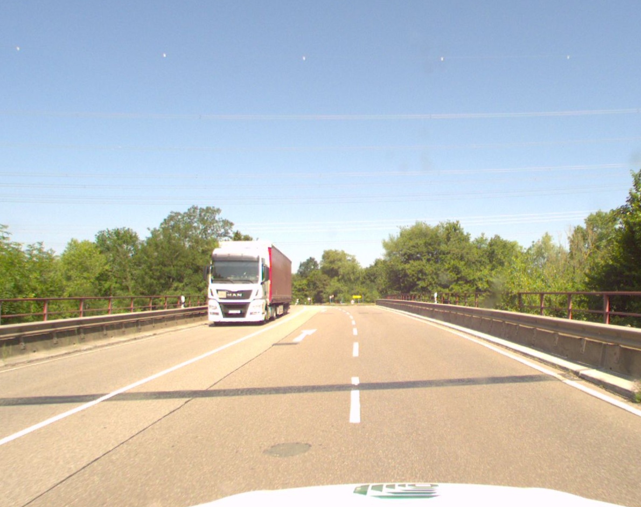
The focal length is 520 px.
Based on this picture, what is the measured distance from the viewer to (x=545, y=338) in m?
11.0

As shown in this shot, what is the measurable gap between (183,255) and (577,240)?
4553cm

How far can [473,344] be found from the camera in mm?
13266

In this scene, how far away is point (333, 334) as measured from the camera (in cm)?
1774

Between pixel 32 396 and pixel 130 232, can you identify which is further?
pixel 130 232

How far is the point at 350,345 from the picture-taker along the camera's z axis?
46.6 feet

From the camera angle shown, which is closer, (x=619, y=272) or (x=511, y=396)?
(x=511, y=396)

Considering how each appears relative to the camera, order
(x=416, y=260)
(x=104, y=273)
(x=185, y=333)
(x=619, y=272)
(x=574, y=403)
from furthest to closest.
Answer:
(x=104, y=273)
(x=416, y=260)
(x=185, y=333)
(x=619, y=272)
(x=574, y=403)

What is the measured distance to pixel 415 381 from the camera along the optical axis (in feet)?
27.0

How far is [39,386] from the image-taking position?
30.6ft

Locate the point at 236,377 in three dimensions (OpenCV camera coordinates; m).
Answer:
(-1.42, 2.18, 9.42)

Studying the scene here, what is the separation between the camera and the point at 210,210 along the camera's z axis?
63.9 metres

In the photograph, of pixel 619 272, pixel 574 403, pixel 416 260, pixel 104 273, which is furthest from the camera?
pixel 104 273

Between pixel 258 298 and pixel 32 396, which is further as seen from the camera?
pixel 258 298

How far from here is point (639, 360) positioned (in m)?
7.13

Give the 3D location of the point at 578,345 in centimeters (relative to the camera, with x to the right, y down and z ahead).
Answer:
(495, 172, 931)

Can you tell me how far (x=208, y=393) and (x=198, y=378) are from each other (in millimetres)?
1439

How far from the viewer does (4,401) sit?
8144mm

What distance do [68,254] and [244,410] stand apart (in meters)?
64.3

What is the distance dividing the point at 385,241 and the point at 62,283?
51807 millimetres

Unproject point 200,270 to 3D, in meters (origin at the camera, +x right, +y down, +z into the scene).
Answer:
(-13.33, 2.12, 62.92)

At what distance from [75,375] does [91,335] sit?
6.50m

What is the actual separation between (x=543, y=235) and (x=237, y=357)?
61507 millimetres
